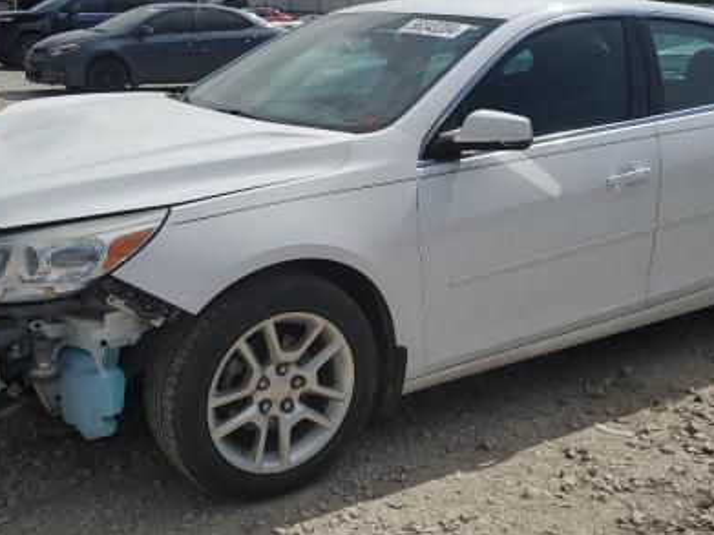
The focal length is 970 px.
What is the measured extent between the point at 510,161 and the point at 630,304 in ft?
3.08

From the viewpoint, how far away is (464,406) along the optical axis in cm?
407

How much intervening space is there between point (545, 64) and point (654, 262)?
96cm

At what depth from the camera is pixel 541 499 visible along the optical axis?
133 inches

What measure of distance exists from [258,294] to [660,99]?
6.73 feet

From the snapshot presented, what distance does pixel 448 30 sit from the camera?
12.6 feet

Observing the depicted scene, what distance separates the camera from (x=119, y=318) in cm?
294

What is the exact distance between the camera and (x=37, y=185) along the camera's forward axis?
119 inches

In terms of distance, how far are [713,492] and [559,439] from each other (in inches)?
24.1

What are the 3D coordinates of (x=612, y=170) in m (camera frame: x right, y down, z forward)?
(1.01, -0.38, 3.81)

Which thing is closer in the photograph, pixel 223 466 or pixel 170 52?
pixel 223 466

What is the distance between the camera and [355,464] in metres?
3.58

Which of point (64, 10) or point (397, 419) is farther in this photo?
point (64, 10)

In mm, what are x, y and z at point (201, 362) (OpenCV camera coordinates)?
(-471, 288, 2988)

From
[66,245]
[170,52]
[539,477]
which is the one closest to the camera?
[66,245]

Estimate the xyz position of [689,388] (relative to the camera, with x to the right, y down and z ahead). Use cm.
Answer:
(147, 53, 428)

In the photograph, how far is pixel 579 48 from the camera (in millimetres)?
3912

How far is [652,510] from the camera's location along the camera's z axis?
130 inches

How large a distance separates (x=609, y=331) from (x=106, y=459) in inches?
81.5

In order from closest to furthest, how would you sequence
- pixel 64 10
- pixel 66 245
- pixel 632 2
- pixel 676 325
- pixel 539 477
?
pixel 66 245
pixel 539 477
pixel 632 2
pixel 676 325
pixel 64 10

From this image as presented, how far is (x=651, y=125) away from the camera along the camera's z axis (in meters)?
3.99

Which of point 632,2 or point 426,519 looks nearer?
point 426,519

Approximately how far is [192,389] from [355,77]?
1.48 metres
